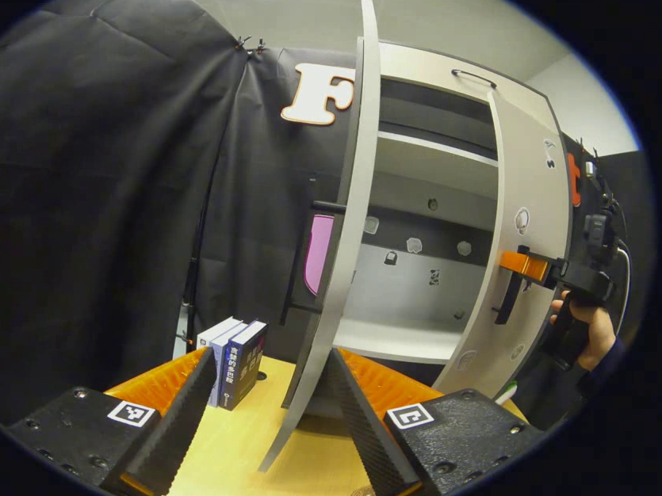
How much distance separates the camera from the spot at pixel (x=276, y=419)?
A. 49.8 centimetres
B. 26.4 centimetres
A
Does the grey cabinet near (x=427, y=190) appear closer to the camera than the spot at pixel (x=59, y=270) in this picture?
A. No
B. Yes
A
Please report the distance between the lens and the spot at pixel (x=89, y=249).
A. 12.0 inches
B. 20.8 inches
A
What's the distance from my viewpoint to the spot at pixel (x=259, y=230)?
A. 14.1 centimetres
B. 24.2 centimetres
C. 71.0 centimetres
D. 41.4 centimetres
C
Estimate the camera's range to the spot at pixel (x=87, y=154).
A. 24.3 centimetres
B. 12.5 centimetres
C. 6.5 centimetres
A
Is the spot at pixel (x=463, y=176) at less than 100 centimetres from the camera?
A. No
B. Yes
B
